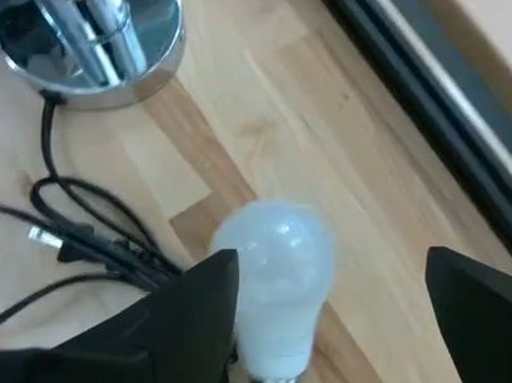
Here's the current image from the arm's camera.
The gap between the jaw tips and the white lightbulb @ column 276, row 272 is about 5.6 centimetres.
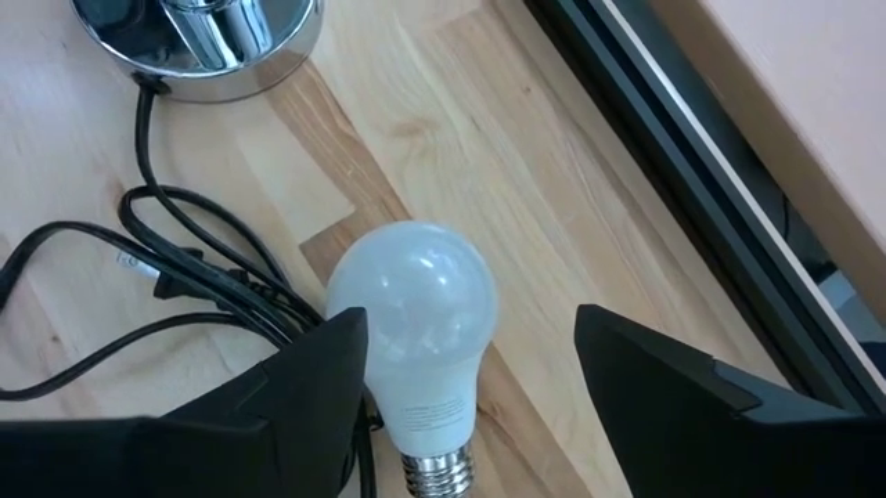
The gap between the jaw tips and the socket @ column 206, row 40 is about 15.6 centimetres.
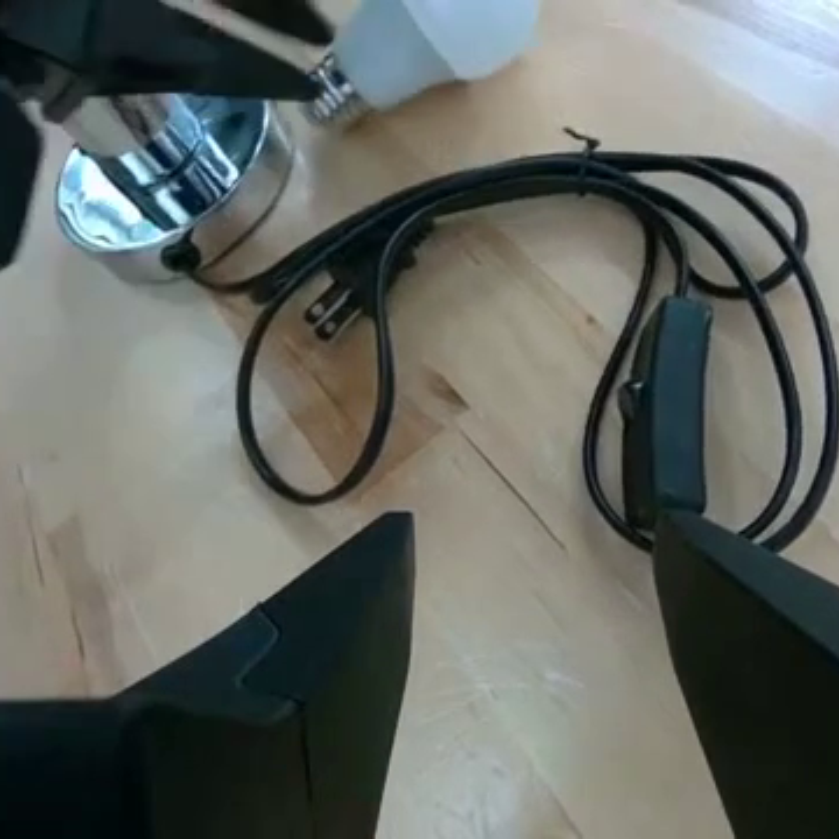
The gap between the jaw tips and the round silver socket @ column 180, row 180 is about 23.1 centimetres.
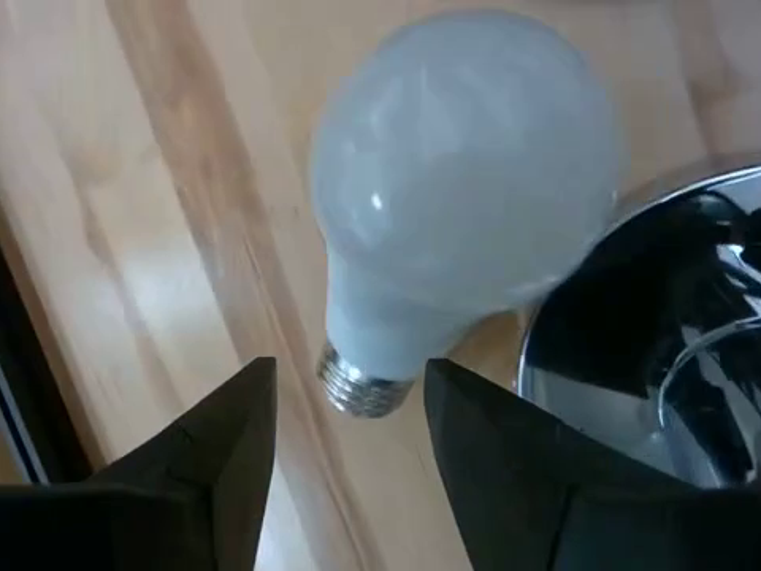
The gap between the jaw tips and the white frosted lightbulb @ column 460, row 191 is about 4.5 centimetres.
